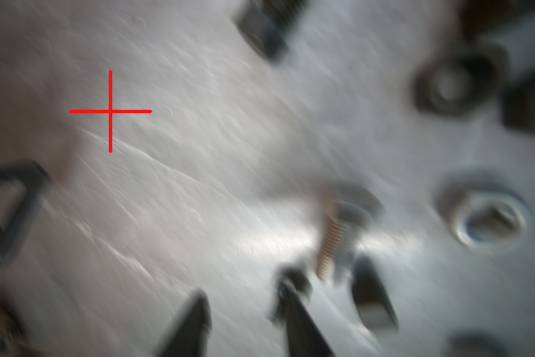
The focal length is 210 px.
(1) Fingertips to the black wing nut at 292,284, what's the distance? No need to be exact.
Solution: 5 cm
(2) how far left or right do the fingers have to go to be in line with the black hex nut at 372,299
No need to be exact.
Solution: 6 cm right
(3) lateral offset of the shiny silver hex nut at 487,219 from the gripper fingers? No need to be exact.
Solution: 10 cm right
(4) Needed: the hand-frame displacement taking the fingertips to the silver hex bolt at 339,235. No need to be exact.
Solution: 5 cm right; 2 cm up; 2 cm forward
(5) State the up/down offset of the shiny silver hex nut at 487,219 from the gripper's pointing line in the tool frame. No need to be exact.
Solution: 3 cm up
